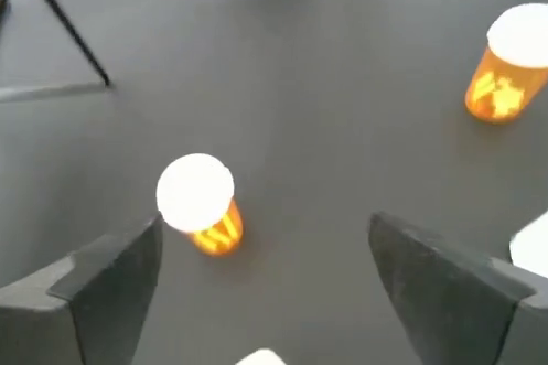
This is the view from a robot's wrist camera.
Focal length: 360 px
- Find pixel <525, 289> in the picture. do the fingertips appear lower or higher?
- higher
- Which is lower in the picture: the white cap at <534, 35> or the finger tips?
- the finger tips
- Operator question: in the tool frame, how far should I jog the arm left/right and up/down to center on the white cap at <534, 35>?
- right: 176mm, then up: 59mm
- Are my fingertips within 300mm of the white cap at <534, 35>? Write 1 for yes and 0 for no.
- 1
